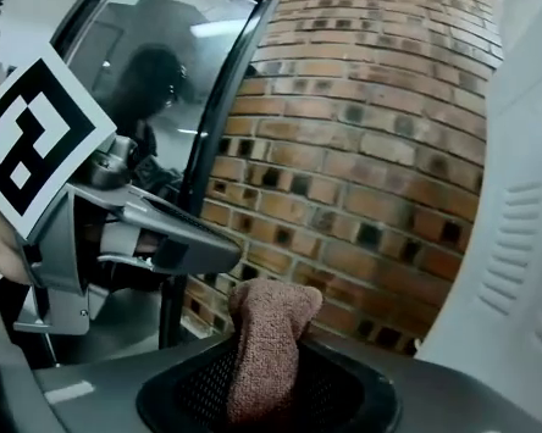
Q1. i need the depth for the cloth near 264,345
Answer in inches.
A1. approximately 2.7 inches

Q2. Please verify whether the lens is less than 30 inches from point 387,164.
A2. yes

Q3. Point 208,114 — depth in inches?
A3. approximately 11.8 inches

